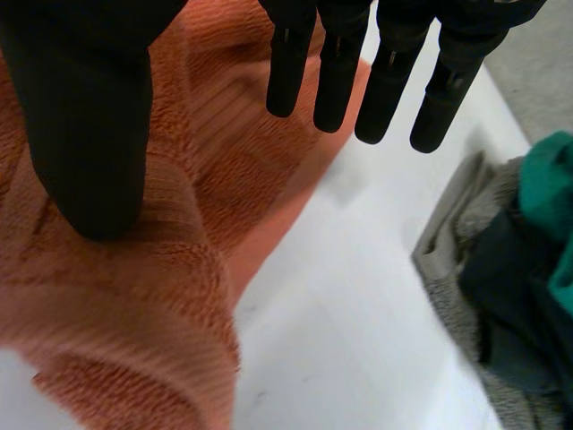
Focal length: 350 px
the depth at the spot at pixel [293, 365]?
Roughly 15.2 cm from the viewpoint.
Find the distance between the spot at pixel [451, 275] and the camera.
The camera is 22.3 cm from the spot at pixel [451, 275].
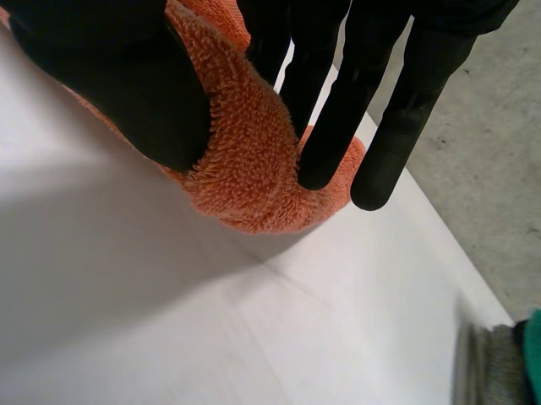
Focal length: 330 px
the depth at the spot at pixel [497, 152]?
Roughly 54.5 cm from the viewpoint.
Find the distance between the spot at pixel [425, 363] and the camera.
The camera is 27.1 cm from the spot at pixel [425, 363].
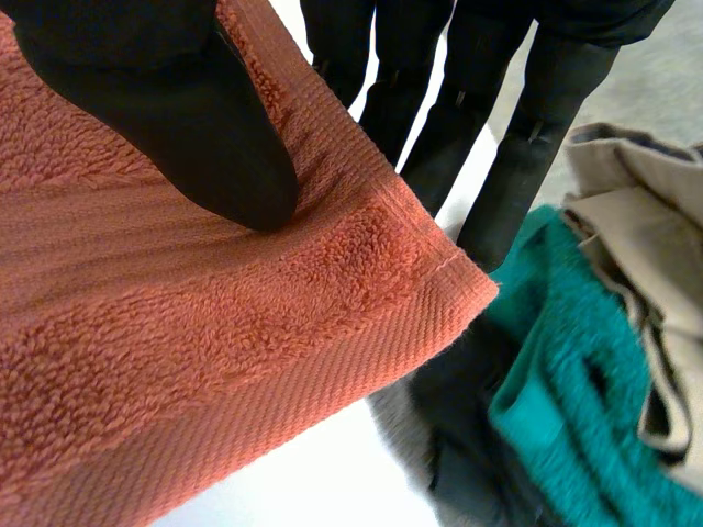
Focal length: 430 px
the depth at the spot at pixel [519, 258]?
Roughly 24.5 cm from the viewpoint.
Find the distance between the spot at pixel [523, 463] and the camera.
The camera is 16.8 cm from the spot at pixel [523, 463].
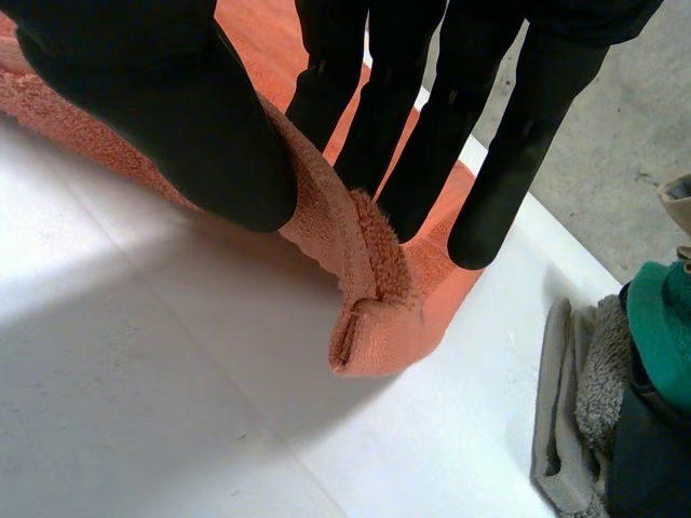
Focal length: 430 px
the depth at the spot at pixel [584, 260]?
Roughly 52.5 cm from the viewpoint.
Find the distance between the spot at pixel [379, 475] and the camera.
The camera is 15.3 cm from the spot at pixel [379, 475].
